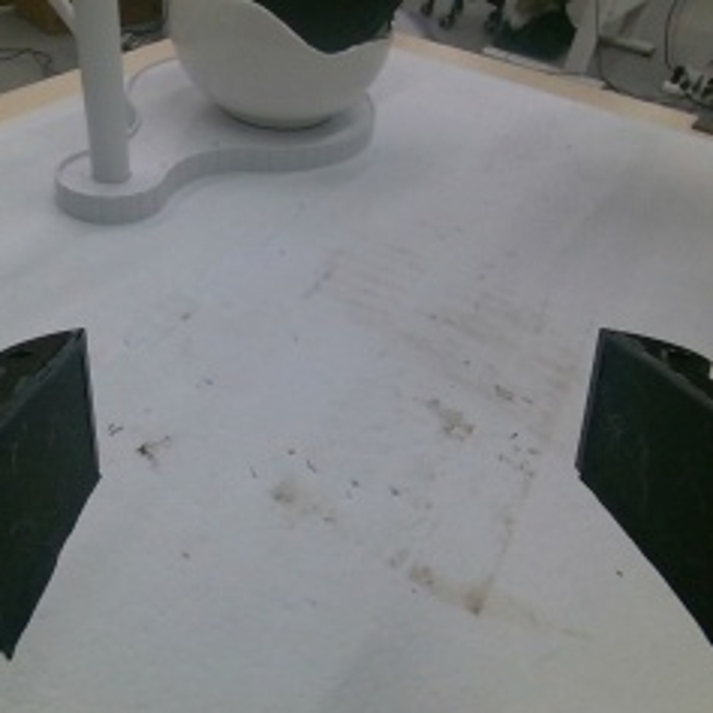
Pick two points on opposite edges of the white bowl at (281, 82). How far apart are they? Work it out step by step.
Actual size: about 11.5 cm
Edge pixels: (172, 41), (361, 91)
Size in pixels = sqrt((361 - 172)^2 + (91 - 41)^2) = 196 px
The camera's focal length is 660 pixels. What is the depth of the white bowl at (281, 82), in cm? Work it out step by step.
Depth = focal length * actual size / size in pixels = 660 * 11.5 / 196 = 38.7 cm
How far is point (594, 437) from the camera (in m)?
0.103
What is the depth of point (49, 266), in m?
0.305
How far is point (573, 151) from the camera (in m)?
0.459
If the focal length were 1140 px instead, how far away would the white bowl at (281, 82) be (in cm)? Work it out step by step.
Depth = focal length * actual size / size in pixels = 1140 * 11.5 / 196 = 66.9 cm
